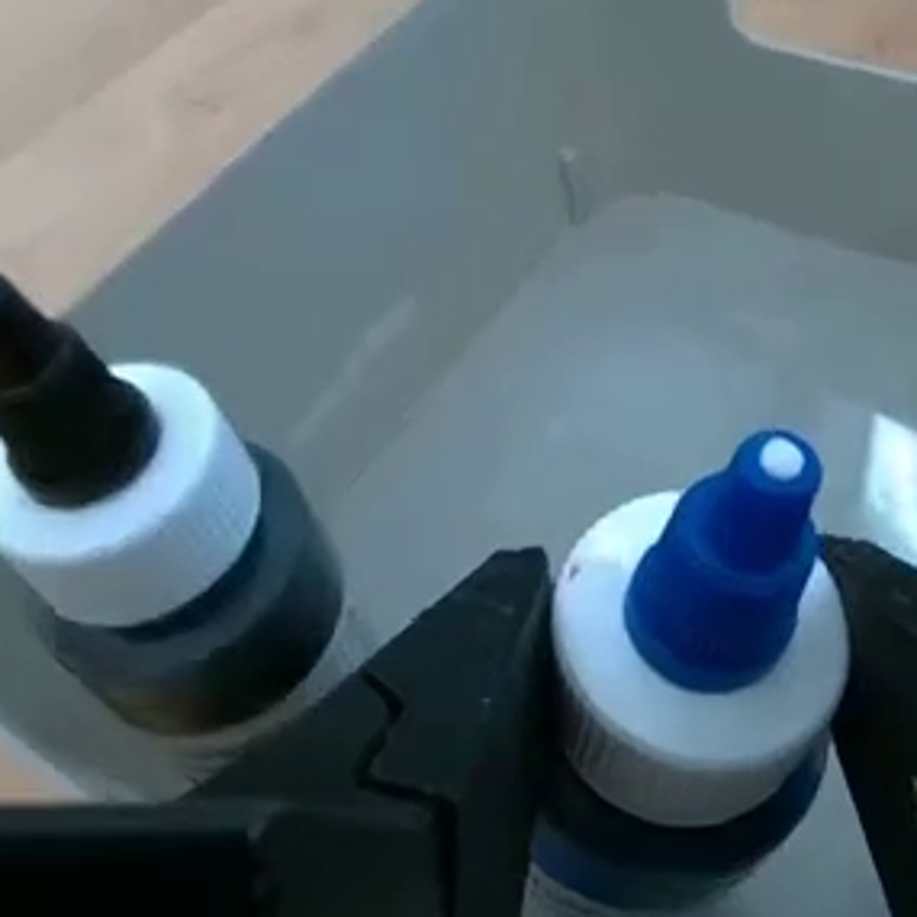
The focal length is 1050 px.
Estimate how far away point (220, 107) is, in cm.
30.3
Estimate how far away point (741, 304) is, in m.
0.232
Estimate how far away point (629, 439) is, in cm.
21.5
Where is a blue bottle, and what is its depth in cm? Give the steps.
Location: (706, 641)
Edge pixels: (564, 684), (830, 710)
Size in pixels = √((830 − 564)² + (710 − 684)²) = 267 px
True size ≈ 2.2 cm
Depth = focal length × true size / size in pixels = 1050 × 2.2 / 267 = 8.7 cm
